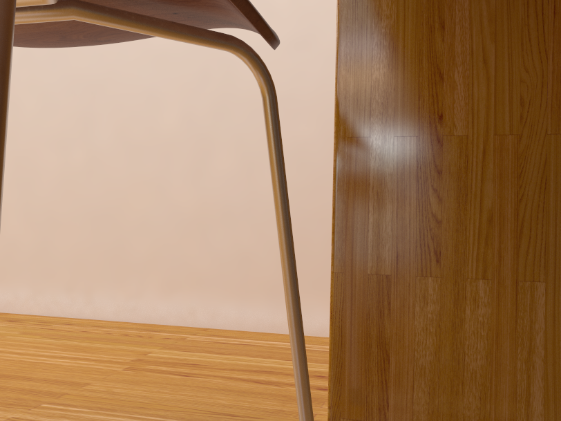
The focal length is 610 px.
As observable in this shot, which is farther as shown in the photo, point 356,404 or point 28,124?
point 28,124

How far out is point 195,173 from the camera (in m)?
1.31

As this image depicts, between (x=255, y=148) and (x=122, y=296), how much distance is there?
1.45 feet

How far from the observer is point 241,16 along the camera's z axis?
1.25ft

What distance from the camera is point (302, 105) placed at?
1.26 m

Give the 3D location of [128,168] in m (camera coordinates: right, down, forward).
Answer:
(-0.34, -0.09, 1.36)

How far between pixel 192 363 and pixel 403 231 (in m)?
0.47

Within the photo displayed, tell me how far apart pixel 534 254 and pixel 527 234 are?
2cm

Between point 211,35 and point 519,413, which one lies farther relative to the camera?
point 519,413

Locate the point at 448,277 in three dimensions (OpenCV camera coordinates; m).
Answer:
(0.17, 0.07, 0.62)

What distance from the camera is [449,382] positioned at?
2.01 feet

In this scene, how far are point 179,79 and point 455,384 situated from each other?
3.08 feet

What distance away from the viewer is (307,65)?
1261mm

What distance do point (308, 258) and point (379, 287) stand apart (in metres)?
0.61

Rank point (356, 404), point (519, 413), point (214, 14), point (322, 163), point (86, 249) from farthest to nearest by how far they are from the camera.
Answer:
point (86, 249), point (322, 163), point (356, 404), point (519, 413), point (214, 14)

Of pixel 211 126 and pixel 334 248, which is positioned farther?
pixel 211 126

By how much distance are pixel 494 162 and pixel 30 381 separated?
25.6 inches

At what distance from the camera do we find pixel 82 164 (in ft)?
4.55

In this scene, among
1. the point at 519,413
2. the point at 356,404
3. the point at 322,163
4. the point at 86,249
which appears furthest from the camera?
the point at 86,249

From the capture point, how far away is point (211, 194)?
51.3 inches

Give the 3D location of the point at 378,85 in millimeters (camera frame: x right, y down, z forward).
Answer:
(102, -131, 641)

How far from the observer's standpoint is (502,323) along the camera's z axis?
60cm

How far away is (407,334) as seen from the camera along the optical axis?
62 centimetres
